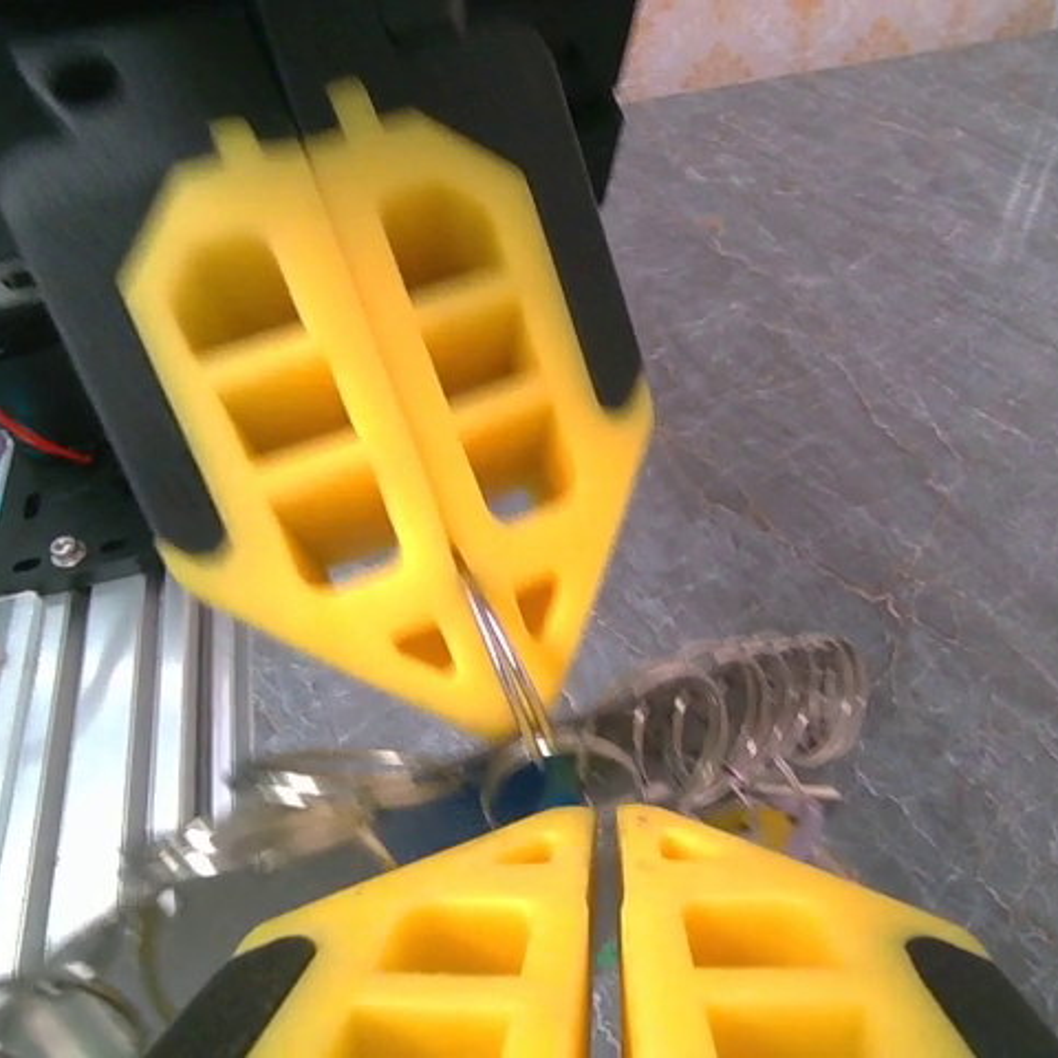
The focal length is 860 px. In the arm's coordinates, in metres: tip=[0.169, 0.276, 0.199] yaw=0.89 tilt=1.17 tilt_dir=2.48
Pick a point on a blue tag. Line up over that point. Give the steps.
Blue tag: pixel (532, 783)
Where the gripper would land: below the image
Offset right in the image ≈ -0.009 m
Offset up in the image ≈ 0.006 m
Image right, in the arm's axes = (cos(yaw), sin(yaw)) = (cos(0.89), sin(0.89)) = (0.629, 0.777)
Image up, in the arm's axes = (-sin(yaw), cos(yaw)) = (-0.777, 0.629)
Move = offset right · image right + offset up · image up = -0.009 · (0.629, 0.777) + 0.006 · (-0.777, 0.629) = (-0.010, -0.003) m
New position = tip + move = (0.169, 0.276) + (-0.010, -0.003) = (0.159, 0.273) m
Distance to move = √((-0.010)² + (-0.003)²) = 0.010 m
Lined up already (within 0.02 m)? 0.010 < 0.02, so yes
